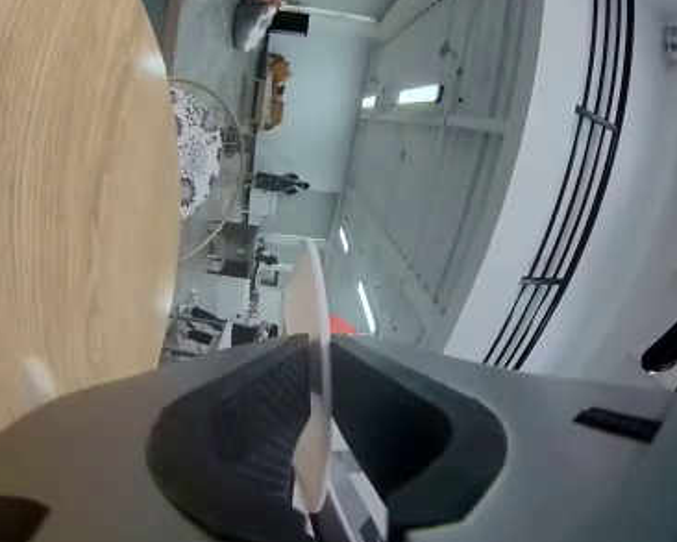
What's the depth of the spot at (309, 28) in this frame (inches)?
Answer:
About 165.8 in from the camera.
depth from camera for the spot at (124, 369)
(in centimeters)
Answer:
Roughly 28.8 cm.
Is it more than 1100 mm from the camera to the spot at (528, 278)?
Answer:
yes
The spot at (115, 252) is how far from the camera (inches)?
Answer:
It's 9.6 in away.
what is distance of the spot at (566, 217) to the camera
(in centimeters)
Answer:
It's roughly 204.4 cm from the lens.
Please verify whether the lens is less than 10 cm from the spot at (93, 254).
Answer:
no
